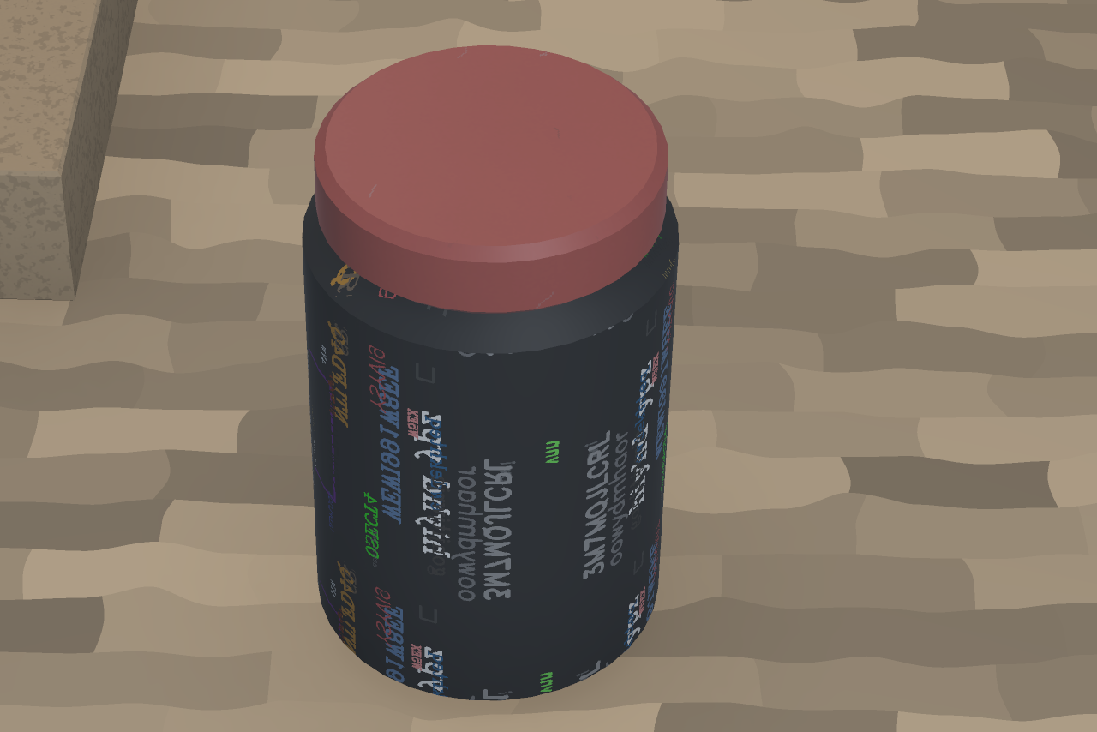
Question: How much is the distance from the point at (412, 531) to the jar @ (489, 369)? Measure in cm. Digits only.
Answer: 4.5

Question: What is the true 3D distance from the point at (420, 189) to the point at (544, 127)? Measure in cm. Digits only.
Answer: 2.8

Question: Tell me whether the point at (987, 619) is closer to the camera than the point at (420, 189).
Answer: No

Question: Between the jar @ (489, 369) and the point at (113, 109), how much farther out is the latter? Measure in cm. Digits only.
Answer: 20.2

Question: Could you tell me how far apart the point at (40, 297) and the point at (987, 619) really are? Measure in cm. Digits only.
Answer: 22.3

Question: Give me the depth of the point at (412, 531). Measure in cm. Digits only.
Answer: 54.8

